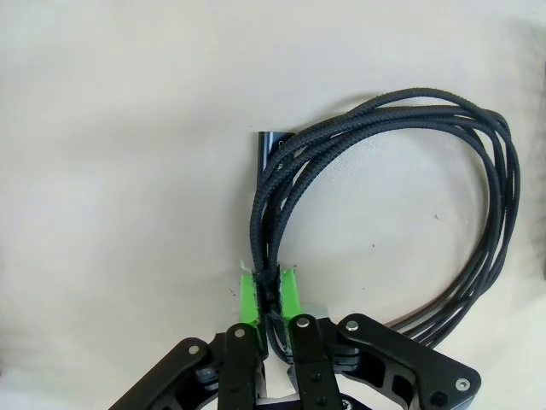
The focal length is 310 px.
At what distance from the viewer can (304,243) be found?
0.522 feet

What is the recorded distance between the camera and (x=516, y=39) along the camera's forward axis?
0.464 feet

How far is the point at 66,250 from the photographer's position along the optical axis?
0.478 ft

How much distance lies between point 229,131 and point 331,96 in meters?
0.052

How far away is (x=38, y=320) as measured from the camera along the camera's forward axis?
15.4 cm

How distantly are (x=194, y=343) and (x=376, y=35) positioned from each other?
16.1cm

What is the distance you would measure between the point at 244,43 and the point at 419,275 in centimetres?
16.3

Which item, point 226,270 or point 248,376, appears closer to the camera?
point 248,376

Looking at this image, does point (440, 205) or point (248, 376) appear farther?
point (440, 205)

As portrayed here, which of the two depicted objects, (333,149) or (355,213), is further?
(355,213)

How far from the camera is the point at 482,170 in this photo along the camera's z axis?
16.1cm

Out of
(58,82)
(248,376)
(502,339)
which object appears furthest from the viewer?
(502,339)

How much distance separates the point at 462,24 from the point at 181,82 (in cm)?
16.4

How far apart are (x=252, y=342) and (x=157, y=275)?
0.079 m

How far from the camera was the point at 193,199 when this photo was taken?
147 millimetres

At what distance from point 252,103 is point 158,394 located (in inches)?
4.87

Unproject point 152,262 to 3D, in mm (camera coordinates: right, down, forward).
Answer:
(-64, 28, 153)

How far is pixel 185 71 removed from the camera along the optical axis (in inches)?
5.17

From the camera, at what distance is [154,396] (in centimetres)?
7.6

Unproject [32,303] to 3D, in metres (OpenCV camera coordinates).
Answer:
(-0.157, 0.061, 0.151)

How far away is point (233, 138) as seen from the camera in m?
0.142

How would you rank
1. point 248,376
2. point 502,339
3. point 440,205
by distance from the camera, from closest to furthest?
point 248,376 < point 440,205 < point 502,339

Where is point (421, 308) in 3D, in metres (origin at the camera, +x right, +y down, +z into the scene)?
(0.096, 0.065, 0.181)
